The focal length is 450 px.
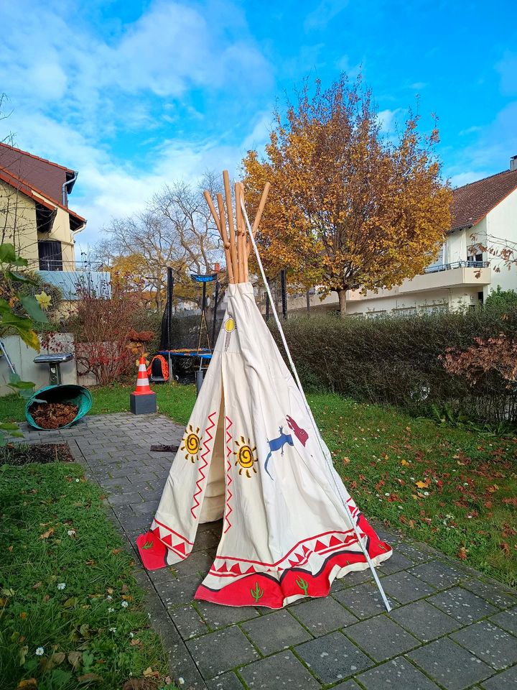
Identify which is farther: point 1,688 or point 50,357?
point 50,357

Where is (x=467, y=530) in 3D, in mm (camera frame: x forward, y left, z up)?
(3615, -1684, -1488)

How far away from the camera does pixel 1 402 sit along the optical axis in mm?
9539

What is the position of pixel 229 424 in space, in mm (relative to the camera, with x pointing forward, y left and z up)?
(3143, 203, -555)

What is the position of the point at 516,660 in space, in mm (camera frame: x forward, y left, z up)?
(2182, -1254, -1529)

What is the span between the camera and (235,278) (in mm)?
3346

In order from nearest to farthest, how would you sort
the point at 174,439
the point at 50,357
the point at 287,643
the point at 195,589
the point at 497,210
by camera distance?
the point at 287,643 → the point at 195,589 → the point at 174,439 → the point at 50,357 → the point at 497,210

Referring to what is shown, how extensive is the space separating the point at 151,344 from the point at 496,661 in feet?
43.3

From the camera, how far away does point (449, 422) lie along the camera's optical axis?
672 centimetres

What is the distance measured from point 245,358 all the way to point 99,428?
5.39m

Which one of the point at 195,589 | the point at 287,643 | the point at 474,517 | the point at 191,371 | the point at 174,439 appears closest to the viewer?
the point at 287,643

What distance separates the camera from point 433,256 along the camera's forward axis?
16656 mm

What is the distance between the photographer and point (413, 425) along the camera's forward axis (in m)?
6.80

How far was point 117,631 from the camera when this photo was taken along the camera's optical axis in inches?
94.5

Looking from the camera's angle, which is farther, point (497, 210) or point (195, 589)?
point (497, 210)

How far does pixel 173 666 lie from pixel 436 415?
572cm

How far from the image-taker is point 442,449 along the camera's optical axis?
569 centimetres

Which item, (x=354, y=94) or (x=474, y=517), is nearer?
(x=474, y=517)

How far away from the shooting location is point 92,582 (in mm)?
2916

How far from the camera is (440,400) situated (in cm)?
700

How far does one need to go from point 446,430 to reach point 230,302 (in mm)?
4504

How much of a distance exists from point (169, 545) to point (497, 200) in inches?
1068

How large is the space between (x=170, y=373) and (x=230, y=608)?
10429 mm
